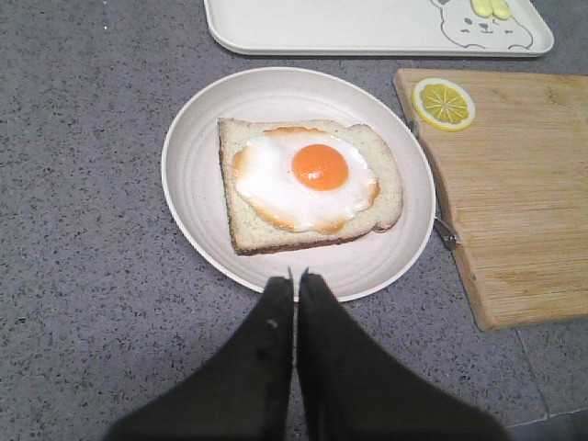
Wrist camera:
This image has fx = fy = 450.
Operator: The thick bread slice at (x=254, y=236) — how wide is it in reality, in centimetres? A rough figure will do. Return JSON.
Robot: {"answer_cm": 14}
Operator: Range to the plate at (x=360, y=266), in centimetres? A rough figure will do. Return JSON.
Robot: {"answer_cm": 32}
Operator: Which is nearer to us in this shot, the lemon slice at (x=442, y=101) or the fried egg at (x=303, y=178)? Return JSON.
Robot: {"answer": "fried egg"}
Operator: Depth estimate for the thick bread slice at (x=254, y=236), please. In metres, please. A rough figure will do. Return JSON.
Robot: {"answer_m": 0.30}
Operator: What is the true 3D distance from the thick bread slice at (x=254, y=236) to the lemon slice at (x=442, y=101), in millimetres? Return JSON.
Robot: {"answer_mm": 223}
